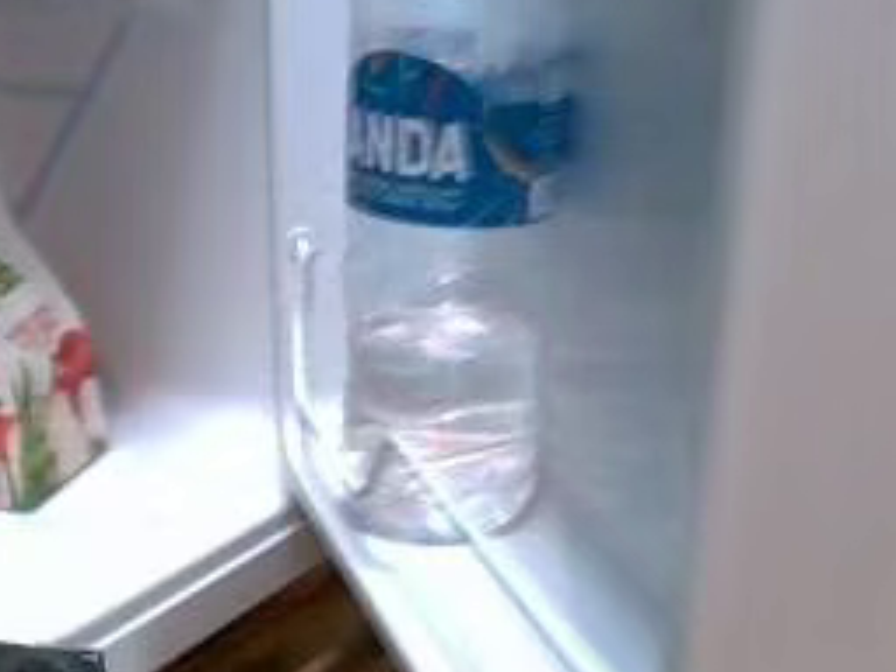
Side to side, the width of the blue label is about 42 mm.
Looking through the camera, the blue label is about 406 mm away.
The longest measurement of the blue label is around 62 mm.
